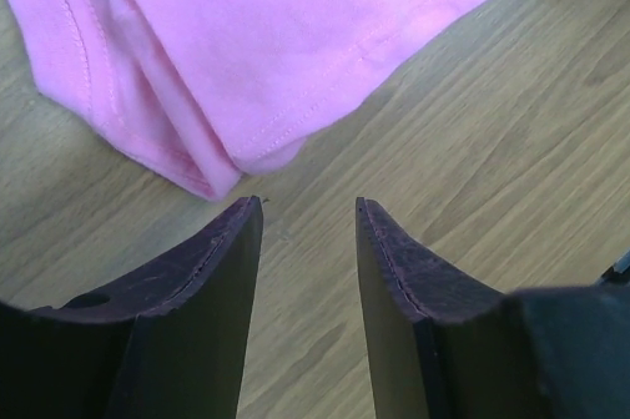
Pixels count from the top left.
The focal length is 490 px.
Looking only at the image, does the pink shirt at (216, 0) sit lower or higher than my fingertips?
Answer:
higher
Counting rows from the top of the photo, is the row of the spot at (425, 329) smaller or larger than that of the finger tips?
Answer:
larger
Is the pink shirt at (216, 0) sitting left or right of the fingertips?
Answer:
left
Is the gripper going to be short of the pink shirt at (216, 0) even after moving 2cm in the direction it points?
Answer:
yes
